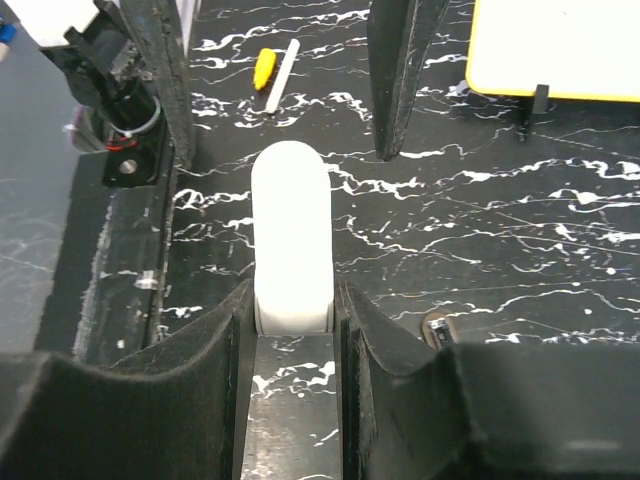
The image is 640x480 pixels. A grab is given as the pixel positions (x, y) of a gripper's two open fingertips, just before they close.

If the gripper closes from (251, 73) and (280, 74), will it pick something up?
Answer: Yes

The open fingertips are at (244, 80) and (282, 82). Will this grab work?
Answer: Yes

